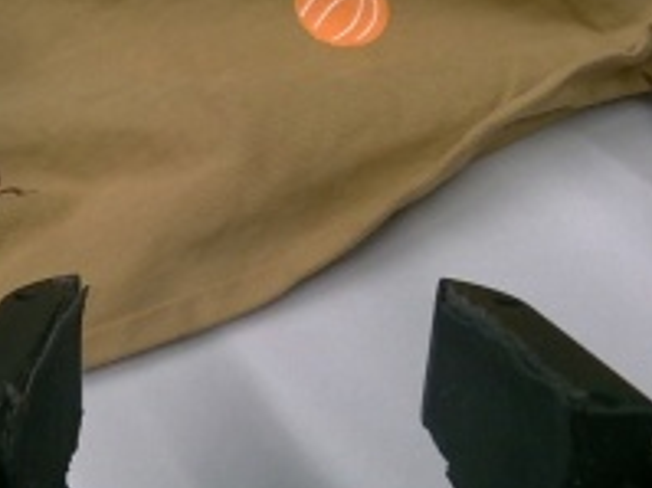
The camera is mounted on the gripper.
Q: Let me check the distance from the spot at [388, 352] to the spot at [575, 424]. (Unit: cm) No need to be exact.
A: 9 cm
Q: Calculate the distance from the spot at [607, 244] to the spot at [306, 11]. (Unit: cm) No need to be exact.
A: 11 cm
Q: Range to the spot at [607, 244], in cm? No need to be exact.
A: 17 cm
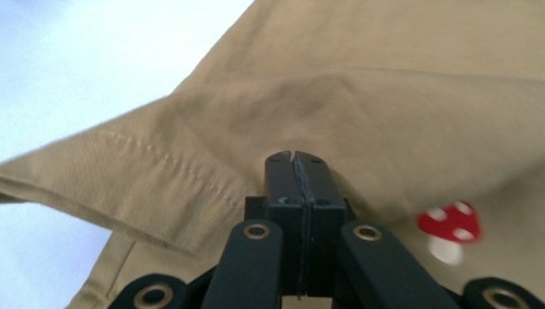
Q: Let me check the distance from the spot at [21, 61] to the spot at [328, 86]. (Unit: cm) No need to be exact.
A: 17 cm
Q: Calculate the distance from the spot at [341, 112] to the spot at [35, 97]. (Unit: cm) No need to be exact.
A: 16 cm
Q: Range to the spot at [341, 112], in cm? No need to be exact.
A: 12 cm
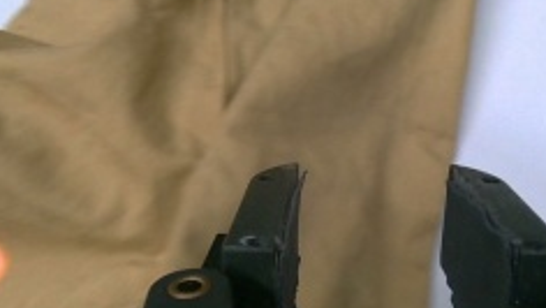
Q: Let me check the distance from the spot at [394, 267] to the spot at [211, 82]. (Unit: cm) No need to be exact.
A: 10 cm
Q: Calculate the distance from the spot at [343, 31] to the spot at [436, 209]. (Unit: cm) No need to be exact.
A: 8 cm
Q: Range to the spot at [350, 93], in cm? No need to be exact.
A: 19 cm
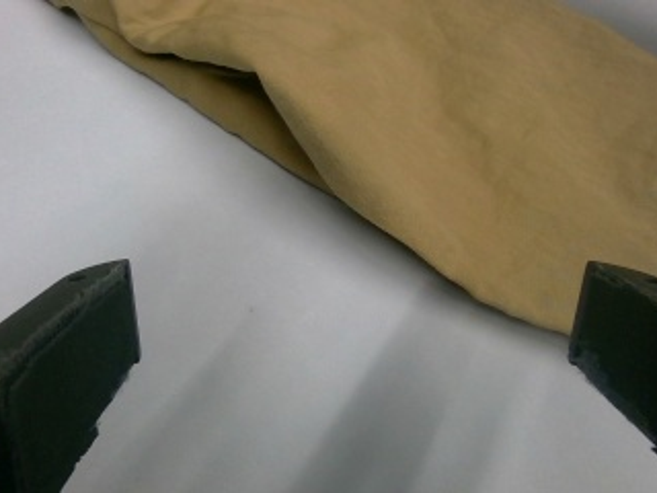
Q: Let me check the distance from the spot at [348, 348] to the spot at [374, 157]. (Unit: cm) No need to be exact.
A: 7 cm
Q: Calculate the distance from the spot at [602, 294] to the spot at [62, 74]. (Unit: cm) No need to be exact.
A: 19 cm
Q: Range to the spot at [602, 294], in cm? No need to be exact.
A: 8 cm
